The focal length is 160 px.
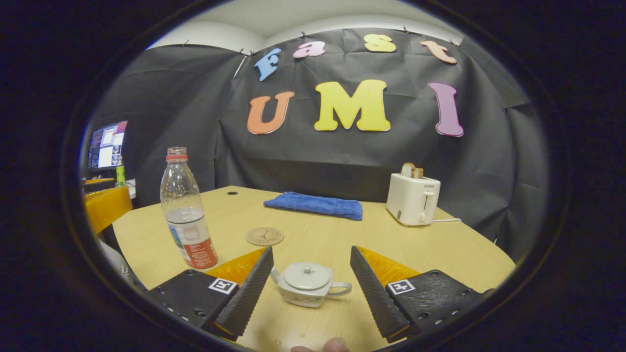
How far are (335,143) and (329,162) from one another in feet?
0.351

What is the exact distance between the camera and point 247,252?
0.887ft

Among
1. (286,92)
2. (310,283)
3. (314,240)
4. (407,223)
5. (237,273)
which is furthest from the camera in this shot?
(286,92)

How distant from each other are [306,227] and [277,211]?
154 millimetres

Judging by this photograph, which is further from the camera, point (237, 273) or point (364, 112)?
point (364, 112)

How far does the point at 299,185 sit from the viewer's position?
0.778m

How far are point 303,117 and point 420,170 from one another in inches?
24.30

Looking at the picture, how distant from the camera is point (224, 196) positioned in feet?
2.174

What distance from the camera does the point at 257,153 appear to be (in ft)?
2.790

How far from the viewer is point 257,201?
2.068 ft

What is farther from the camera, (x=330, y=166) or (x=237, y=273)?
(x=330, y=166)

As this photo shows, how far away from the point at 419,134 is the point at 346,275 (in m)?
0.633

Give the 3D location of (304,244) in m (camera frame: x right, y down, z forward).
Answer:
(-0.022, 0.165, 0.327)

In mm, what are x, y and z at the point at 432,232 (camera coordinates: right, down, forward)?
(347, 176, 338)

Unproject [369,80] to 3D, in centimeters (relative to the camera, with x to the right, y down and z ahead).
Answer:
(26.9, -55.6, 58.4)

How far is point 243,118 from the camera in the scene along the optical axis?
0.893 m

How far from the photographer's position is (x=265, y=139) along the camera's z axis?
837mm

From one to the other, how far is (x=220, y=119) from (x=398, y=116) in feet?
3.780

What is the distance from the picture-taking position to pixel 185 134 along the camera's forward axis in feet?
2.415

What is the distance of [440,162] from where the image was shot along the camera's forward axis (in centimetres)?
50.2

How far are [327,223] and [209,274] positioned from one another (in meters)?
0.404

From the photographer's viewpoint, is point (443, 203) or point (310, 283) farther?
point (443, 203)

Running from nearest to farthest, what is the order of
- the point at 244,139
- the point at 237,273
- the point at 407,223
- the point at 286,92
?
the point at 237,273 → the point at 407,223 → the point at 286,92 → the point at 244,139
